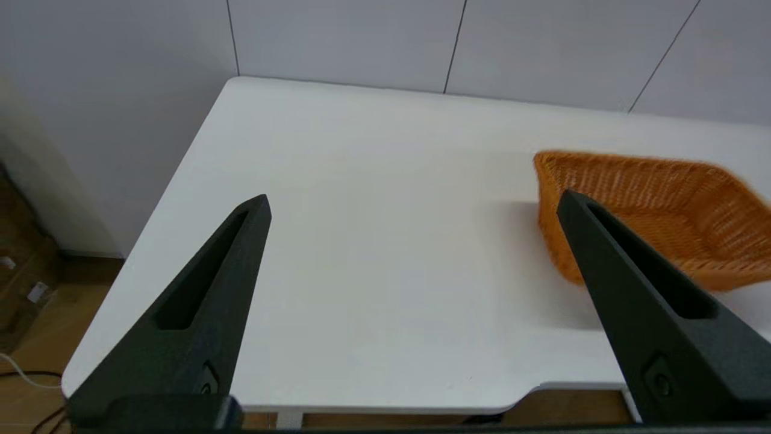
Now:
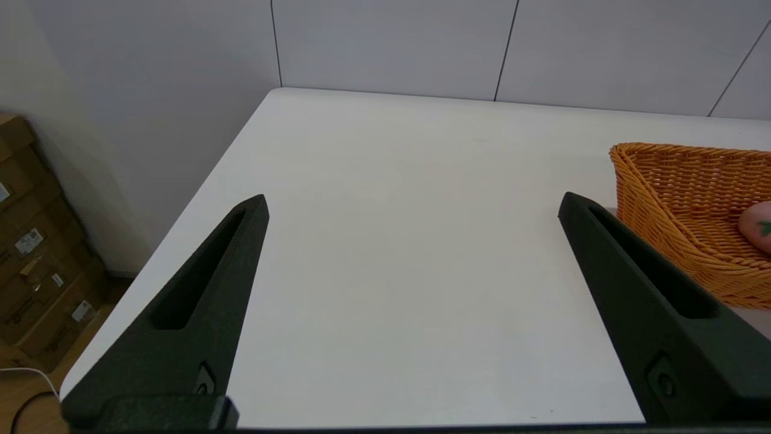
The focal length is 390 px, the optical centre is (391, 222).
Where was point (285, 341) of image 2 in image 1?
[256, 332]
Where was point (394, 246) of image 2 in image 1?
[348, 243]
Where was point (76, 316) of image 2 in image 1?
[32, 297]
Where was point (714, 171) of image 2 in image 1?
[616, 175]
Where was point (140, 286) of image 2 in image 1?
[121, 288]
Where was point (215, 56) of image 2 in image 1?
[170, 45]
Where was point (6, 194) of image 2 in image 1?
out of view
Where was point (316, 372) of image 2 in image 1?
[284, 357]
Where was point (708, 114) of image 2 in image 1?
[630, 109]
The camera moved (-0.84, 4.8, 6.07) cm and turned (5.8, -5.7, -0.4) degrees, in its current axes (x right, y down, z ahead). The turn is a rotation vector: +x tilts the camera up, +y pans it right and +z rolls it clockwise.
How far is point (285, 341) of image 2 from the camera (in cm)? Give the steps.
Same point in image 1: (256, 332)
Lens distortion: small
Without the rotation = (256, 332) rotated by (-5.8, 5.7, 0.4) degrees = (293, 371)
Parallax in y = 371 − 341 = 30 px
Pixels from centre = 371 − 222 = 149 px
Depth = (focal length × move down − pixels from centre × move ahead) / parallax = (390 × 4.8 − 149 × 6.07) / 30 = (1872 − 904.43) / 30 = 967.57 / 30 = 32.3 cm
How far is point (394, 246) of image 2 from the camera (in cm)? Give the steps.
Same point in image 1: (348, 243)
Lens distortion: small
Without the rotation = (348, 243) rotated by (-5.8, 5.7, 0.4) degrees = (386, 283)
Parallax in y = 283 − 246 = 37 px
Pixels from centre = 283 − 222 = 61 px
Depth = (focal length × move down − pixels from centre × move ahead) / parallax = (390 × 4.8 − 61 × 6.07) / 37 = (1872 − 370.27) / 37 = 1501.73 / 37 = 40.6 cm
